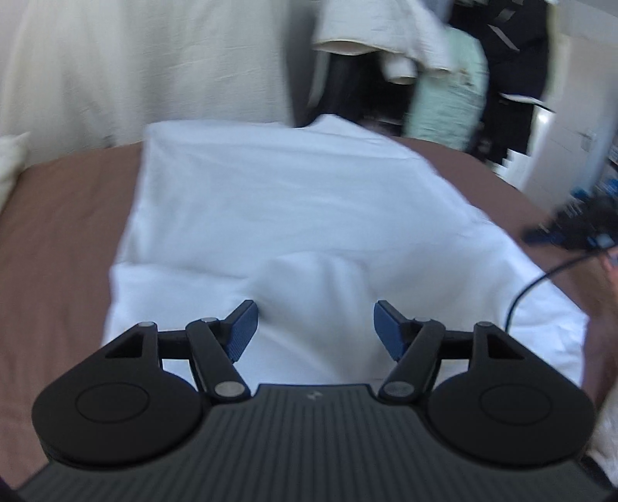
How far off is the cream garment at (386,39) from whoever took this picture? Tell me briefly.
Answer:
About 65.7 cm from the camera.
From where the camera is, is the spot at (123,117) the more distant one compared to the white garment at (290,201)?
Answer:
Yes.
Depth estimate for the pale curtain at (135,58), please. Tell me briefly.
Answer:
44.9 cm from the camera.
